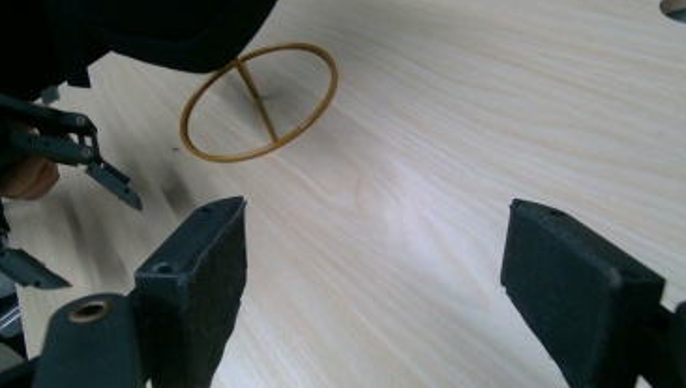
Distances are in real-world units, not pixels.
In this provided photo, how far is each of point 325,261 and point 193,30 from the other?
156mm

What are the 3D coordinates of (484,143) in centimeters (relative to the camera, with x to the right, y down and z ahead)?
(9.5, -3.4, 27.4)

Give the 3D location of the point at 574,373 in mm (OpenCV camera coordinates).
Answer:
(43, 33, 76)

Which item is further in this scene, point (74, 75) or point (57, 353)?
point (74, 75)

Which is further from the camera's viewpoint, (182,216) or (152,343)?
(182,216)

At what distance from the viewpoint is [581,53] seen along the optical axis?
29.7cm

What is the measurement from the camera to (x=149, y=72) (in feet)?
1.598

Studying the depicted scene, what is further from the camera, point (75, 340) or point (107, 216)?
point (107, 216)

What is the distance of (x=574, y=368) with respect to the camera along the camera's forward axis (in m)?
0.076

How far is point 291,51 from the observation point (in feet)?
1.373

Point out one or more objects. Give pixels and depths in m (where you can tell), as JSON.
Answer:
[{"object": "cap", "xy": [164, 15], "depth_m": 0.220}, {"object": "yellow ring", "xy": [261, 104]}]

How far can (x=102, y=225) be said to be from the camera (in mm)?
344

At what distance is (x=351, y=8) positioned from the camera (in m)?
0.434

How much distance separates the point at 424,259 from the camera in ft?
0.779

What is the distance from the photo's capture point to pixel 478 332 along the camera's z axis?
0.673 feet

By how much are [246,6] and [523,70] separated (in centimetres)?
20.3

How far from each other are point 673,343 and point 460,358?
150 mm

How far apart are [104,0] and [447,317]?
24.8 cm
